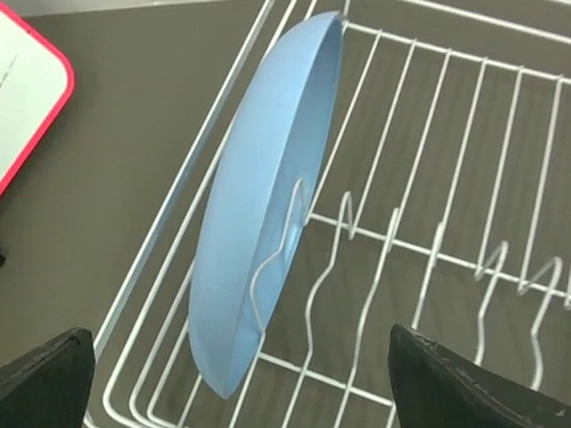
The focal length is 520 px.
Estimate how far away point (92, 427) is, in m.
0.337
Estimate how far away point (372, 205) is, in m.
0.394
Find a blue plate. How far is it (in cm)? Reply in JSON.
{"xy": [274, 149], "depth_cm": 19.0}
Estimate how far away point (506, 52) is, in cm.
44.8
